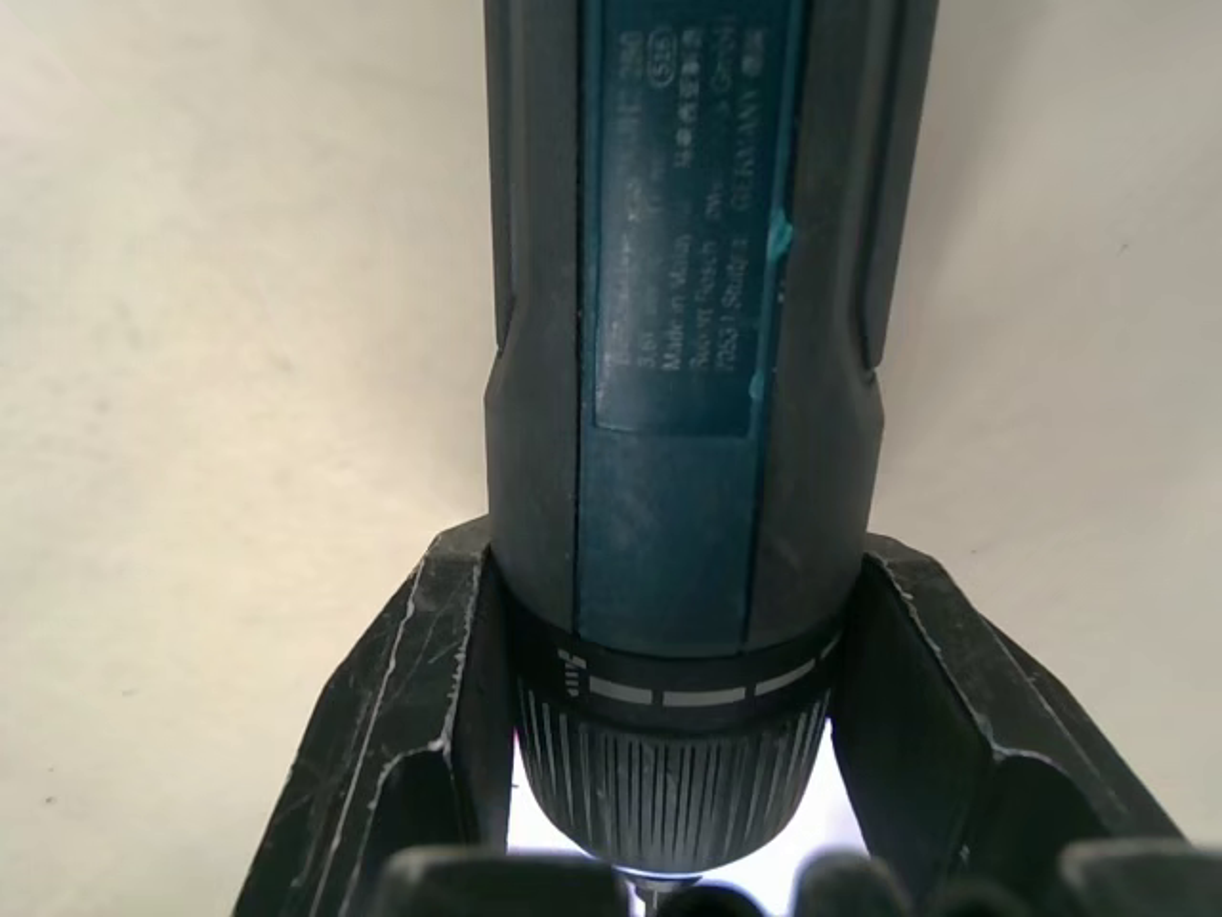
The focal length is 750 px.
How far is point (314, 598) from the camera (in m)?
0.116
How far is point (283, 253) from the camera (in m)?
0.092
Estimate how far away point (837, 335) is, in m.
0.062
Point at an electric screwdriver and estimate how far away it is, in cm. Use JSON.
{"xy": [701, 157], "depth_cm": 5.6}
